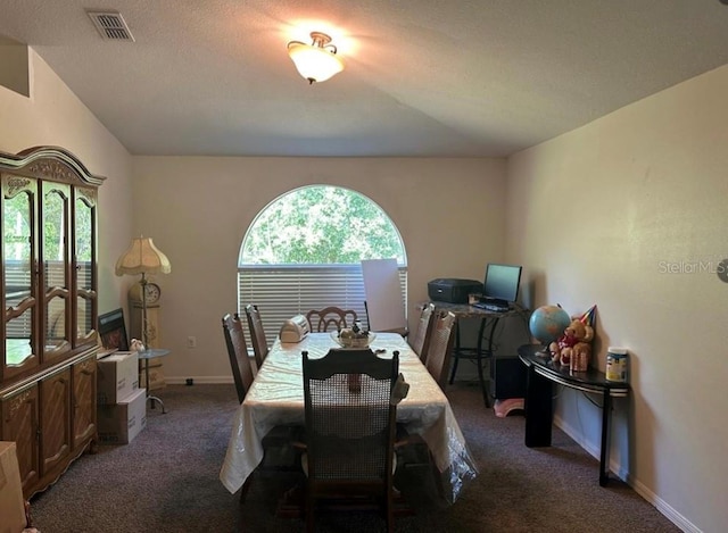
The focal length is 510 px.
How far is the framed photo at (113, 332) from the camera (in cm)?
456.6
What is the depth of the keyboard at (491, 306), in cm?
462.1
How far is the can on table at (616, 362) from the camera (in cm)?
308.6
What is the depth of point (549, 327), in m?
3.66
